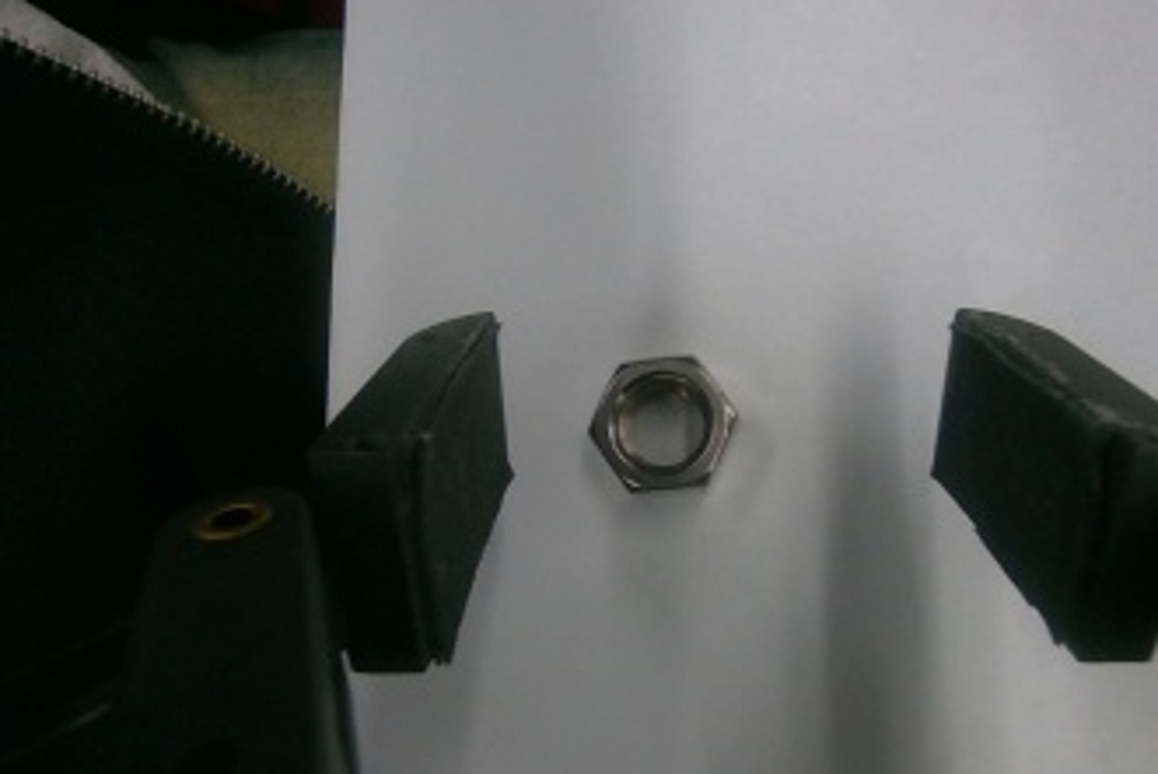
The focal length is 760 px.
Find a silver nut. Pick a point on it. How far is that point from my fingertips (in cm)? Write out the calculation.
Where the fingertips would meet: at (730, 446), depth ≈ 11.2 cm
Silver nut: at (652, 379), depth ≈ 11.9 cm
Ahead = object depth − fingertip depth = 11.9 − 11.2 = 0.7 cm
Right of the fingertips ≈ -1.2 cm
Down from the fingertips ≈ -1.0 cm
Straight-line distance = √(ahead² + right² + down²) = √(0.7² + (-1.2)² + (-1.0)²) = 1.7 cm
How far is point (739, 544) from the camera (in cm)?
12.3
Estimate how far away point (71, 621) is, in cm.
12.5
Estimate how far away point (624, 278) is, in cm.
13.2
